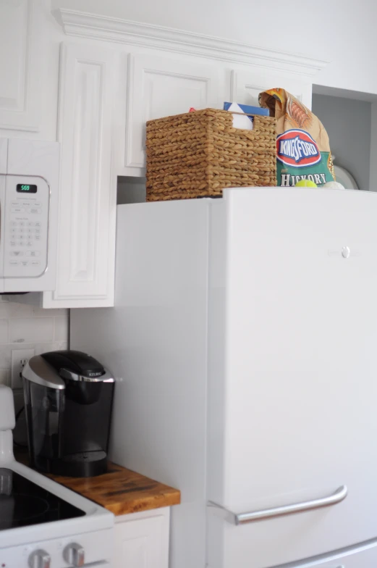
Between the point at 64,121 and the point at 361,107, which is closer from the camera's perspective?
the point at 64,121

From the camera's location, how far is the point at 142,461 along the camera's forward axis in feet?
6.06

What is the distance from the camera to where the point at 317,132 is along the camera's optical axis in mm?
2076

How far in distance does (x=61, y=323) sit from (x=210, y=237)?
807 millimetres

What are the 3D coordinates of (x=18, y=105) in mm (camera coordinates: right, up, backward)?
(-458, 480, -1760)

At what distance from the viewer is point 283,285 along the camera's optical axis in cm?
162

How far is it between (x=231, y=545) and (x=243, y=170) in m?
0.96

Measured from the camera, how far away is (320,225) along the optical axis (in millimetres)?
1661

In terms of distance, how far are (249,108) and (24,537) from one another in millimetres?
1270

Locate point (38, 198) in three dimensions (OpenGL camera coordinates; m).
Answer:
(-0.39, 0.23, -1.72)

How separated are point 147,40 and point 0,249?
780 mm

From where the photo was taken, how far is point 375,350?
69.9 inches

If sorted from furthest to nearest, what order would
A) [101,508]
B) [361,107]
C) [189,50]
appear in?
[361,107] > [189,50] > [101,508]

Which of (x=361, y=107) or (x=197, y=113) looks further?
(x=361, y=107)

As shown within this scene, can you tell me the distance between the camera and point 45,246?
1.74m

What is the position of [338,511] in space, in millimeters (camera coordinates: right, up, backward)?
(393, -597, -1717)

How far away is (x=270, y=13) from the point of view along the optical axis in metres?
2.36

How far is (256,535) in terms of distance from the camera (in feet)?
5.21

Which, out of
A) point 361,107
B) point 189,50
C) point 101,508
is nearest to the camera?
point 101,508

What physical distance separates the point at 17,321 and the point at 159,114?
80cm

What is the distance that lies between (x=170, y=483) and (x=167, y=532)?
0.13m

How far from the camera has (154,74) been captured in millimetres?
1979
